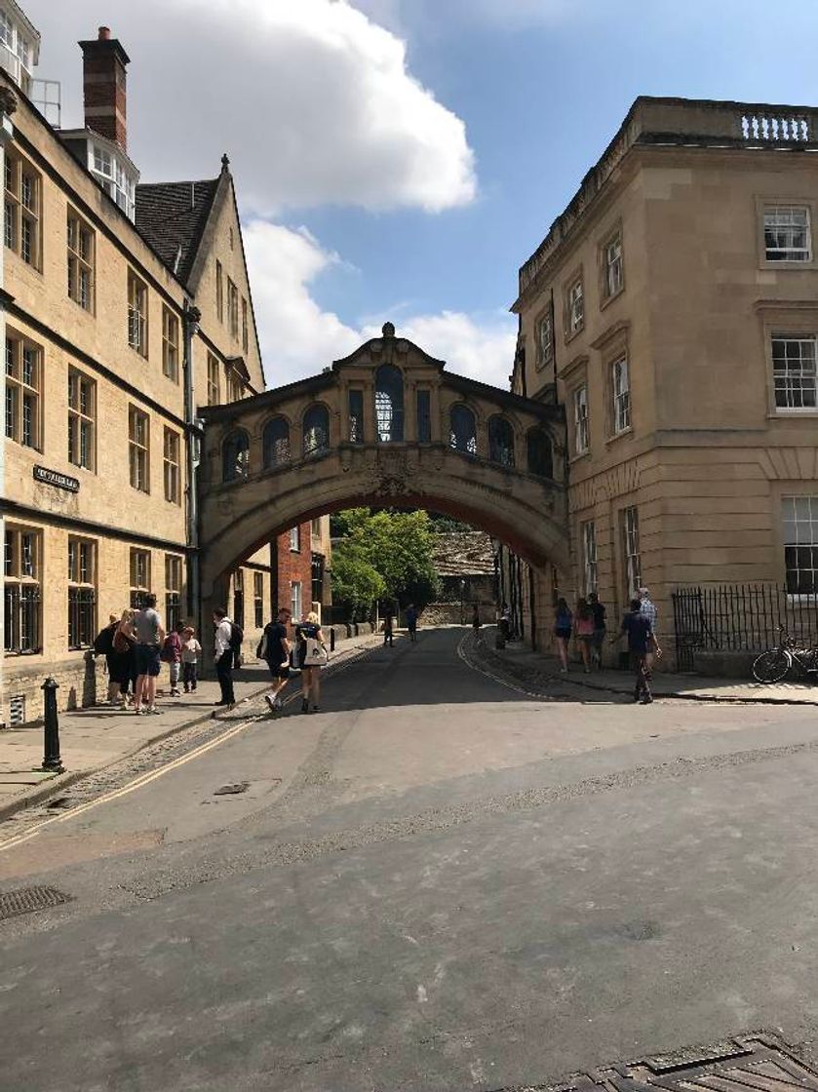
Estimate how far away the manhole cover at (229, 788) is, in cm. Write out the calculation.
Edges: (215, 791), (249, 787)
True size ≈ 34.5 cm
Size in the image = √((249 - 215)² + (791 - 787)²) = 34 px
Focal length ≈ 920 px
Depth = focal length × true size / size in the image = 920 × 34.5 / 34 = 933.5 cm
